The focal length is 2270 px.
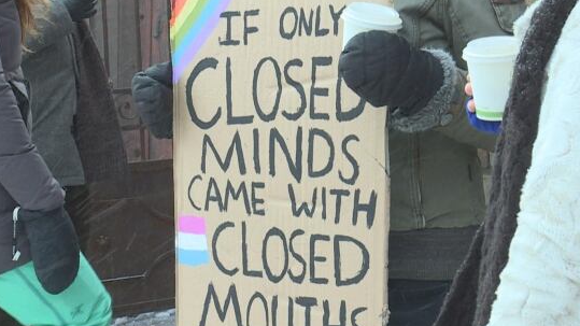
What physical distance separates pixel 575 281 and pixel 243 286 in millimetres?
2536

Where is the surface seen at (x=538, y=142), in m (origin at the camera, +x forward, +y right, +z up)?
(2.61, 0.29, 0.02)

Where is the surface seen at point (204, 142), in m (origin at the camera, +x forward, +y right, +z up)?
(5.13, -0.19, 0.05)

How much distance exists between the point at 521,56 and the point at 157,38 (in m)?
9.31

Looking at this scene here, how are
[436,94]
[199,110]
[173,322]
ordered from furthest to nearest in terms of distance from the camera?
[173,322], [199,110], [436,94]

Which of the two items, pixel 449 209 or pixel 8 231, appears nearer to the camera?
pixel 449 209

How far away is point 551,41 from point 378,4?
1650 millimetres

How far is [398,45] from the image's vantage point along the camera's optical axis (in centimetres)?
409

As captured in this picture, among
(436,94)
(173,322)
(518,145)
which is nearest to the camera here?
(518,145)

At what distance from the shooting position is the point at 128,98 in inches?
459

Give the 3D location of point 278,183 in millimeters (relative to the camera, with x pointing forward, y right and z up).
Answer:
(4883, -25, -44)

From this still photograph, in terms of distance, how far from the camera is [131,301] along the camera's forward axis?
37.7 ft

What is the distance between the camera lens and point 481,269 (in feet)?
9.99

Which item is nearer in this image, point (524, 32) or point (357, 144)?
point (524, 32)

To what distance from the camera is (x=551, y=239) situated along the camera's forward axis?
99.7 inches

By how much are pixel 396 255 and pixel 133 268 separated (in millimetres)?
6880

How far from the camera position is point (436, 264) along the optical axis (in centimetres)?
463

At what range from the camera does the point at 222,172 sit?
5.07 metres

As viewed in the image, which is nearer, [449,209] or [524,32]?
[524,32]

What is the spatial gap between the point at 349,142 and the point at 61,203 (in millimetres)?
1578

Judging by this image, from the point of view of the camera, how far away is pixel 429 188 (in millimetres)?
4640

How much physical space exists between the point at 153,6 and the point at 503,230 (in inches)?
361

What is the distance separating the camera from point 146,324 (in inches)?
451
